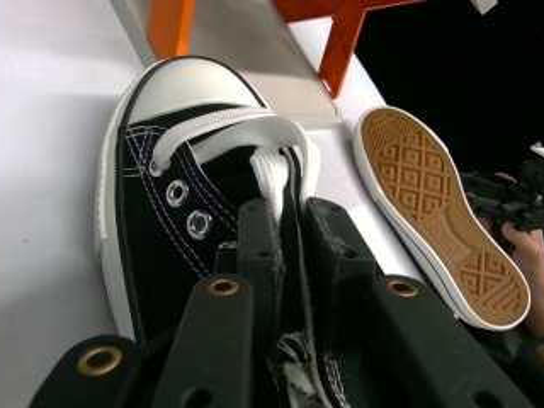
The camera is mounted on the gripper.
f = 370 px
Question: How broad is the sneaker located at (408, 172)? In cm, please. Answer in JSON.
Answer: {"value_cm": 7}

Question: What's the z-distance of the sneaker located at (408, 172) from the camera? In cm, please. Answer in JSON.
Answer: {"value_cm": 37}

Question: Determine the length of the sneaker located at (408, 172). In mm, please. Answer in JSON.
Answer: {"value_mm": 245}

